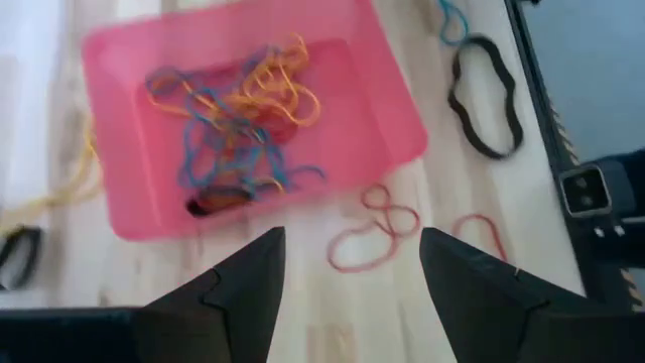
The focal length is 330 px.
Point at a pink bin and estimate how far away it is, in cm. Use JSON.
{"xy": [366, 137], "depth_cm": 33.8}
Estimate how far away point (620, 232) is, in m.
0.300
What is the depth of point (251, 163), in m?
0.318
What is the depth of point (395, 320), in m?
0.296
